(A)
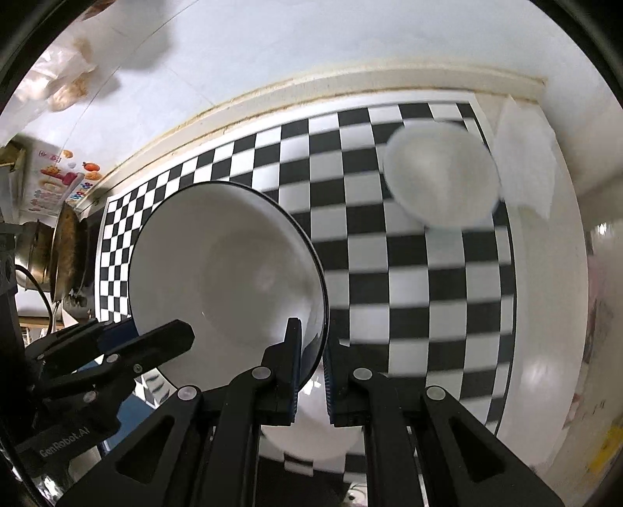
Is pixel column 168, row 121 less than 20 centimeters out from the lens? No
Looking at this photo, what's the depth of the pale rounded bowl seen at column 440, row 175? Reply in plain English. Close to 18.3 centimeters.
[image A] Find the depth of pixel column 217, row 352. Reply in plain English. Depth: 14.6 centimeters.
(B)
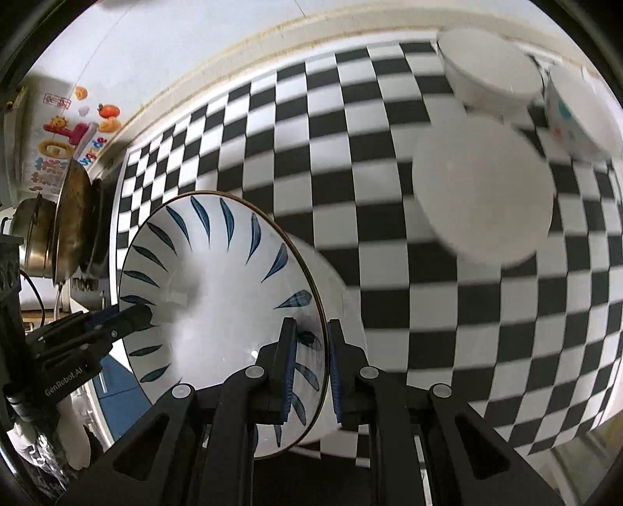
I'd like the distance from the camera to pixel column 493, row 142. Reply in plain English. Maybe 11.1 centimeters.
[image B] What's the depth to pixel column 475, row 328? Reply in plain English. 16.3 centimeters from the camera.
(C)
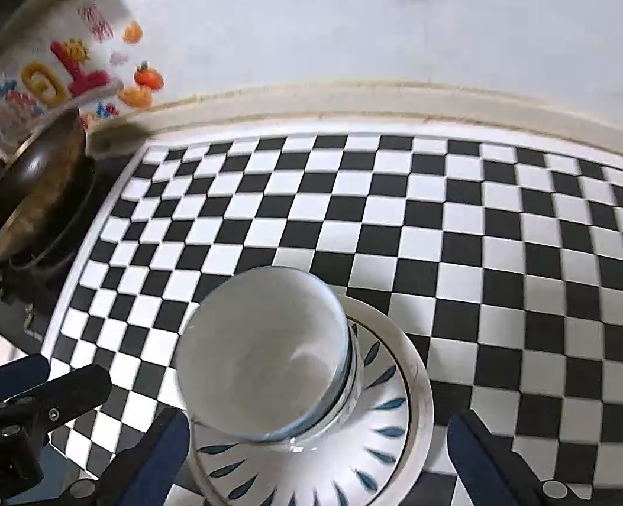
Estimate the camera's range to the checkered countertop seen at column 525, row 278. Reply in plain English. It's about 29.6 centimeters away.
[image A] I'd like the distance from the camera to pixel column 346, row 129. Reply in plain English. 28.0 centimeters, roughly.
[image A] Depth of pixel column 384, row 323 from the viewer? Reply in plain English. That's 24.1 centimeters.
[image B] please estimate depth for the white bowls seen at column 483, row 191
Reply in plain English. Around 12.1 centimeters.
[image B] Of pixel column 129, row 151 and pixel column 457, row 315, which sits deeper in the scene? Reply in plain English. pixel column 129, row 151
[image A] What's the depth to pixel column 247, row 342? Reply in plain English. 15.4 centimeters from the camera.
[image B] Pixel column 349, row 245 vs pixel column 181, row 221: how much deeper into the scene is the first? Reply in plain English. Looks like 6.2 centimeters.
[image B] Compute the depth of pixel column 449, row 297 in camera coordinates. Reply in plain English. Depth: 17.4 centimeters.
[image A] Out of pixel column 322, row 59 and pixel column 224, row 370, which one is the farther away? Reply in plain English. Pixel column 322, row 59 is further away.
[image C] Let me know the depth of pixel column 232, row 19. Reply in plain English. Approximately 41.8 centimeters.
